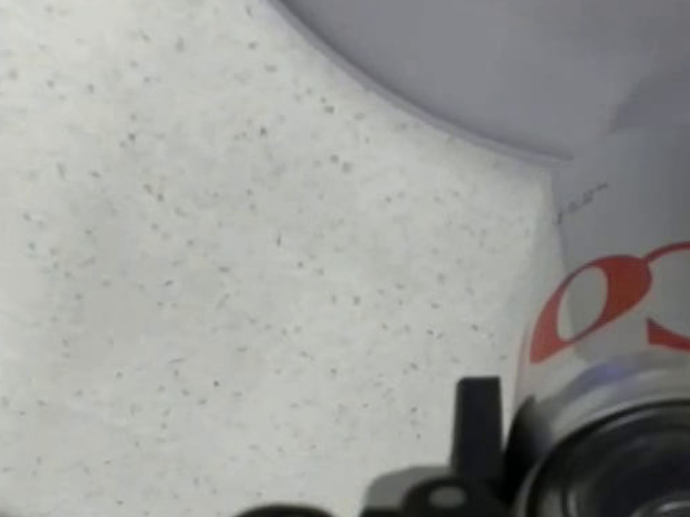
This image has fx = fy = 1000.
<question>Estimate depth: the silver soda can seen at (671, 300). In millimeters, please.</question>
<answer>152</answer>
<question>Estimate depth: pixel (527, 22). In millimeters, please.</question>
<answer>276</answer>
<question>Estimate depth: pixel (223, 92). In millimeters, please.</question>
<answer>304</answer>
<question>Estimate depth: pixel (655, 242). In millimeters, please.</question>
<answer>168</answer>
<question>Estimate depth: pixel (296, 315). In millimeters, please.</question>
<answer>345</answer>
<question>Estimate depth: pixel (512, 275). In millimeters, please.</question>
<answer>329</answer>
